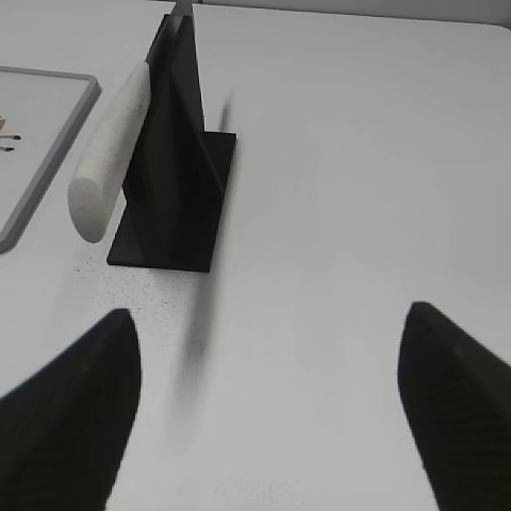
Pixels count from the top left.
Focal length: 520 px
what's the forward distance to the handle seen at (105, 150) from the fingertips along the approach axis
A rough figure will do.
16 centimetres.
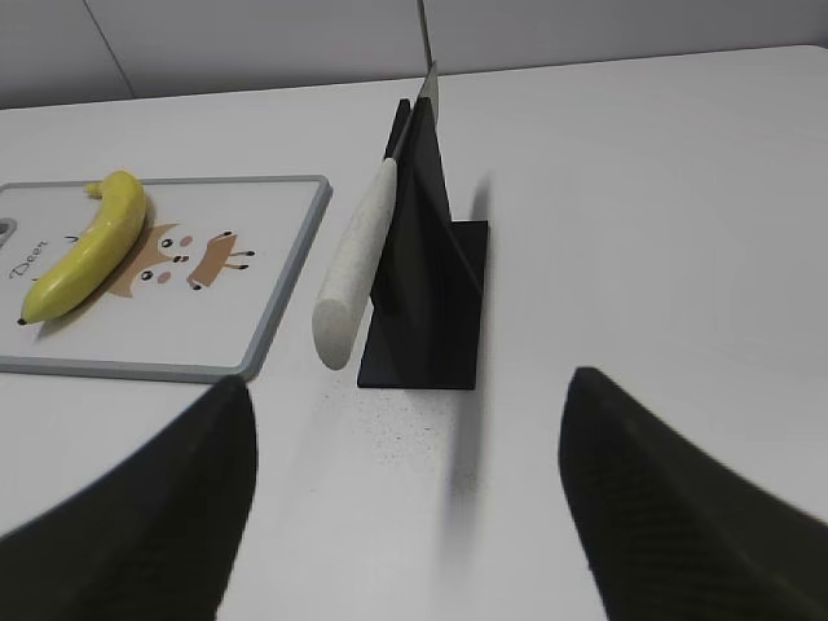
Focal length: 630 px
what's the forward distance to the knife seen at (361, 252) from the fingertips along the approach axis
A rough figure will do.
17 centimetres.
